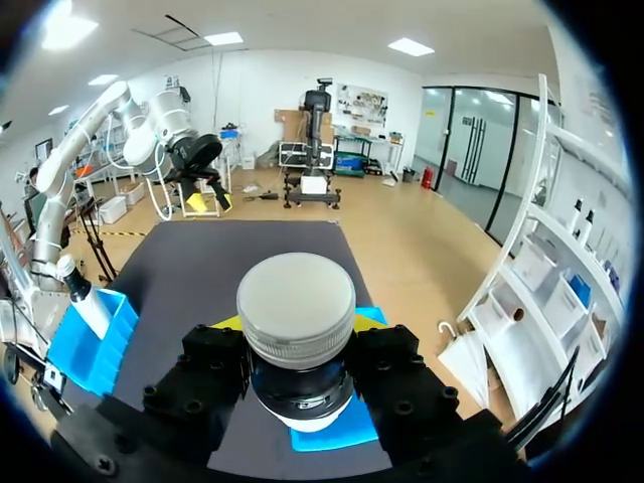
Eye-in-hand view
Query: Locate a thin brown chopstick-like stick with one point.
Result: Can't see any thin brown chopstick-like stick.
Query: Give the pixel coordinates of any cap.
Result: 297,301
